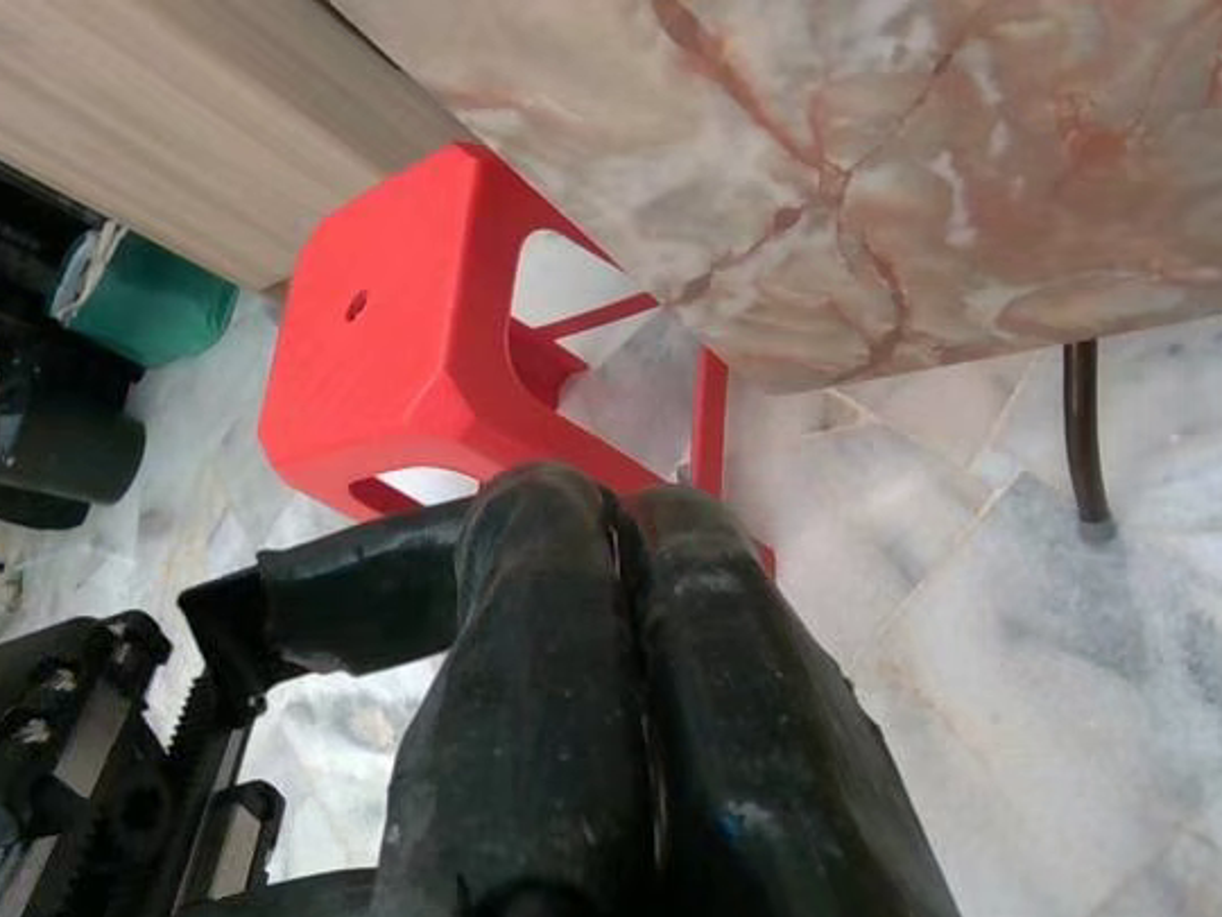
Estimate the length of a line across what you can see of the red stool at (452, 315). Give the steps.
Real size ≈ 28.9 cm
Edges: (437, 152), (468, 476)
Size in pixels = √((468 - 437)² + (476 - 152)²) = 325 px
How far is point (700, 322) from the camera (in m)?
0.637
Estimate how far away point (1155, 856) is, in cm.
68.3
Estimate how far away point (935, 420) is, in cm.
90.4
